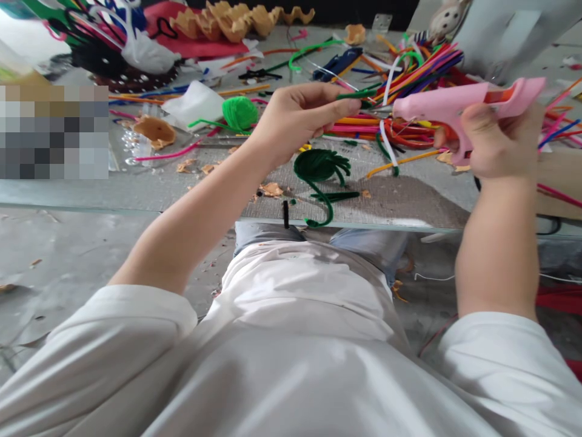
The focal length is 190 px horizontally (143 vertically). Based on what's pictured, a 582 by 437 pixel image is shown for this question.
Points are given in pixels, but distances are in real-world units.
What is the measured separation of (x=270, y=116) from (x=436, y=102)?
0.15 metres

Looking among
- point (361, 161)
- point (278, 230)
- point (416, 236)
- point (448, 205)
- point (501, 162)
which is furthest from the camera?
point (416, 236)

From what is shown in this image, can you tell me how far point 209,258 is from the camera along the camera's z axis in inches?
45.71

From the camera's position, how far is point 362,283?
1.168 feet

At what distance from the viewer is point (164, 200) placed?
11.57 inches

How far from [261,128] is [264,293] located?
318 mm

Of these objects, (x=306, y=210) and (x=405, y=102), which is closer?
(x=405, y=102)

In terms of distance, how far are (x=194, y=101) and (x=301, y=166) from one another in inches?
11.41

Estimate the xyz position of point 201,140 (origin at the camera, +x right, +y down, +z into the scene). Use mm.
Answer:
(-147, -171, 337)

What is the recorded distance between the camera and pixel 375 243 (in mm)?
484

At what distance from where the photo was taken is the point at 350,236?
0.54 meters

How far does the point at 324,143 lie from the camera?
0.33 meters

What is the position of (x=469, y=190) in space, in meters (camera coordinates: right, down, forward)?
(0.280, -0.059, 0.273)

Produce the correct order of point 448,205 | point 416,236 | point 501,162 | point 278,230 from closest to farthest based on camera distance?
point 501,162 < point 448,205 < point 278,230 < point 416,236

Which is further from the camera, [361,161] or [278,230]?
[278,230]

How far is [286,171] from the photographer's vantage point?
0.31 meters

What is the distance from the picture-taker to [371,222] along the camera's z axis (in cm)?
25.5

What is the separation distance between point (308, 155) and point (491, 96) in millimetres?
180

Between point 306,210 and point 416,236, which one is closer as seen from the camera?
point 306,210

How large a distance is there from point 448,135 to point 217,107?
36.9 cm

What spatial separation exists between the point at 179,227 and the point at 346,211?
20.4 centimetres

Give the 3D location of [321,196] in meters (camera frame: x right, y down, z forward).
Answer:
(0.043, -0.039, 0.260)

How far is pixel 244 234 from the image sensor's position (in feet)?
1.77
